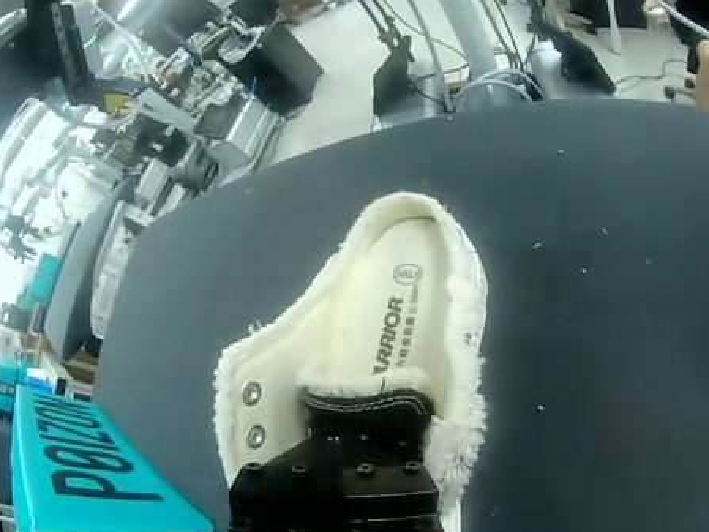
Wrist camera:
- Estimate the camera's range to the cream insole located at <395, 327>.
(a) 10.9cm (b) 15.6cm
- b
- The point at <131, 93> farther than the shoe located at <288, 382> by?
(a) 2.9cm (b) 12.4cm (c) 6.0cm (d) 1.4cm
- c
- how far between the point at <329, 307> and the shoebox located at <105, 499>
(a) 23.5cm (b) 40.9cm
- a
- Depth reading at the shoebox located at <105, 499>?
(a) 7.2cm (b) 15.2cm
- b
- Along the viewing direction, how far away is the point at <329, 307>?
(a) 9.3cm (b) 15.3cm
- b
